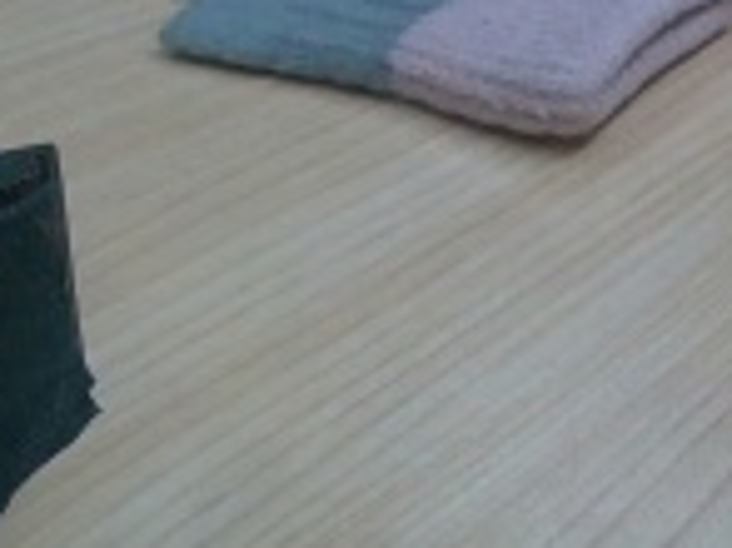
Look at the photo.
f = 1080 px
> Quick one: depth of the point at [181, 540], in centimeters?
16.1 centimeters.
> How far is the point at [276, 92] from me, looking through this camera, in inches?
10.0 inches.
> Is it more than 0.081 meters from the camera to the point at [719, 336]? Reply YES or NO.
YES.
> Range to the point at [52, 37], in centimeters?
28.5 centimeters.
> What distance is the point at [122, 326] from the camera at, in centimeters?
19.7 centimeters.
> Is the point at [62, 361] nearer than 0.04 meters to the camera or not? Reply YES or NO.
NO.
